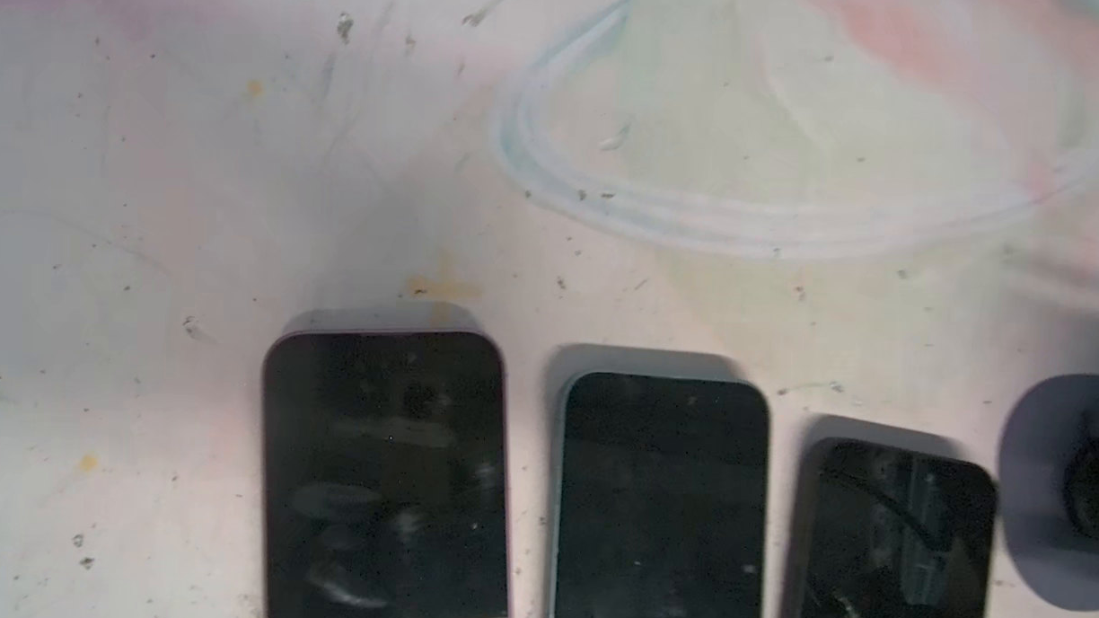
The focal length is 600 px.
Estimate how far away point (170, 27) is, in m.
0.189
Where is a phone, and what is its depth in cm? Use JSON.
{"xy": [387, 559], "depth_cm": 18.3}
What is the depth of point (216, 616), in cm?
18.1
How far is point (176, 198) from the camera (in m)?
0.186
